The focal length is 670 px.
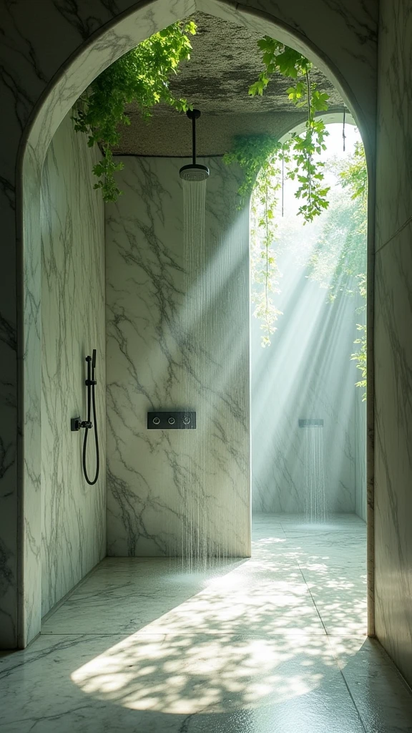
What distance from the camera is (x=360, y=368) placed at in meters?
6.07

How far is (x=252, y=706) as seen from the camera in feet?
7.32

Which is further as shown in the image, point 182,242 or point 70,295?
point 182,242

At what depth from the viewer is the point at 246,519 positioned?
4.55 m

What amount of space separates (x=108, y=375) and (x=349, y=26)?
2.72 meters

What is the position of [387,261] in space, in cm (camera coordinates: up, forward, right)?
(42, 268, 73)

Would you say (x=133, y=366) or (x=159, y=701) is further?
(x=133, y=366)

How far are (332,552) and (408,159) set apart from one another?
10.3ft

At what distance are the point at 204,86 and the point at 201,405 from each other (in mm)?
2061

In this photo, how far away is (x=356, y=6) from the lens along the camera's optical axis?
2.82 m

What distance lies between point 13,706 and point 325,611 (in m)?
1.62

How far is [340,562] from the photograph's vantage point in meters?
4.39

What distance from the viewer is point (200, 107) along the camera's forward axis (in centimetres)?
448

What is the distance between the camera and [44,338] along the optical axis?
3.28m

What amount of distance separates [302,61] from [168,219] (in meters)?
1.72

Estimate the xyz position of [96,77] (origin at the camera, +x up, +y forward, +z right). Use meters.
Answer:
(1.38, 3.20, -0.53)

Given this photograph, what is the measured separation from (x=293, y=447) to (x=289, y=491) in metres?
0.43

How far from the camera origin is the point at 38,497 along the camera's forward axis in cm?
299

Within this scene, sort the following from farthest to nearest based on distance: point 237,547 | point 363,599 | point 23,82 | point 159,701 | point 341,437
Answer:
point 341,437, point 237,547, point 363,599, point 23,82, point 159,701

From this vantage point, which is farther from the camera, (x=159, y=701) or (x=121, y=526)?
(x=121, y=526)

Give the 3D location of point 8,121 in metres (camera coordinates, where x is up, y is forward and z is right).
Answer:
(1.04, 2.85, -0.84)

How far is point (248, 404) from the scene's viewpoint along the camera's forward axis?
15.0ft

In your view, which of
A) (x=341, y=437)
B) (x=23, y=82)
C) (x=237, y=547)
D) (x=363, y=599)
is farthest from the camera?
(x=341, y=437)
